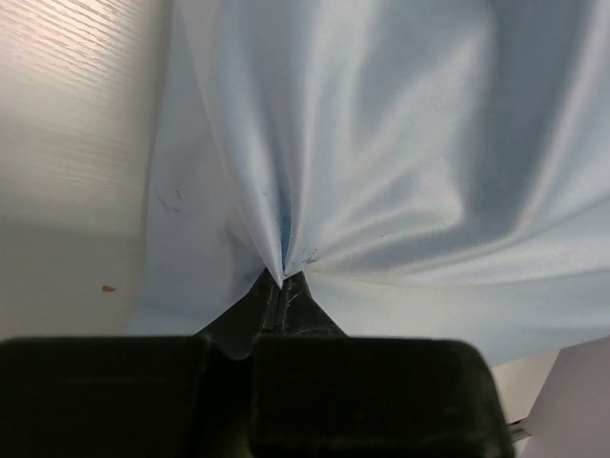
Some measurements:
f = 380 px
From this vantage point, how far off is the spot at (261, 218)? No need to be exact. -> Approx. 15 cm.
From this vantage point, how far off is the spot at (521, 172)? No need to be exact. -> Approx. 21 cm.
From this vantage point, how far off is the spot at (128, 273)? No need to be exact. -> Approx. 21 cm.
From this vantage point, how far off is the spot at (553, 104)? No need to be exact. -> Approx. 20 cm.
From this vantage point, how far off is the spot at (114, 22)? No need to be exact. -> Approx. 17 cm.
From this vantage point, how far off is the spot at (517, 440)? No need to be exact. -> Approx. 77 cm.
